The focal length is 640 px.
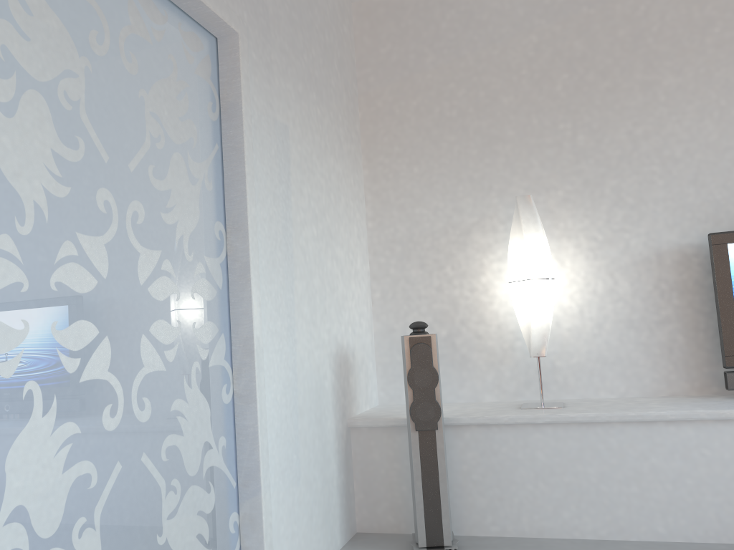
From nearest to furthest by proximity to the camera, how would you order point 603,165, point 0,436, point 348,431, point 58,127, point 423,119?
point 0,436 < point 58,127 < point 348,431 < point 603,165 < point 423,119

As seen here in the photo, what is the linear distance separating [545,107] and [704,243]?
1275 millimetres

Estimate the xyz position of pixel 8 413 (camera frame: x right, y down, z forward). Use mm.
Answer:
(-896, 347, 1591)

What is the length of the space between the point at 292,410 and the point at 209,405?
579mm

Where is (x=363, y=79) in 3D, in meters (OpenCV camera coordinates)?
(-0.03, -1.38, 4.49)

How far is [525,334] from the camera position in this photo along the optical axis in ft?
12.3

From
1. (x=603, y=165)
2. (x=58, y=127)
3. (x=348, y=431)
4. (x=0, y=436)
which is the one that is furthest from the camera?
(x=603, y=165)

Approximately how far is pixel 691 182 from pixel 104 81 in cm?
330

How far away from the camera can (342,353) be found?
3.71 meters

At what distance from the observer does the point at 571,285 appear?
3975 millimetres

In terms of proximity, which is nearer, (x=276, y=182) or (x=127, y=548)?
(x=127, y=548)

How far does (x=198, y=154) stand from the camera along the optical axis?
8.41ft

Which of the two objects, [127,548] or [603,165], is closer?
[127,548]

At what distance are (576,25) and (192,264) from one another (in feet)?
9.92

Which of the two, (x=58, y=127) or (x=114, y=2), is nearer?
(x=58, y=127)

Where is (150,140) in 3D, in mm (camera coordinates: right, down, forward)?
(-769, -478, 2261)

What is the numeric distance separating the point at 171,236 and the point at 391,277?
2192 millimetres

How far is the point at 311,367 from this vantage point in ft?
10.6

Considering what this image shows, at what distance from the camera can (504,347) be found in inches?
160

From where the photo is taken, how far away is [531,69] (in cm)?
414

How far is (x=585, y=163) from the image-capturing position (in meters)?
4.00

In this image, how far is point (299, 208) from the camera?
3.29 metres

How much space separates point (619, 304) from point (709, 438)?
38.5 inches
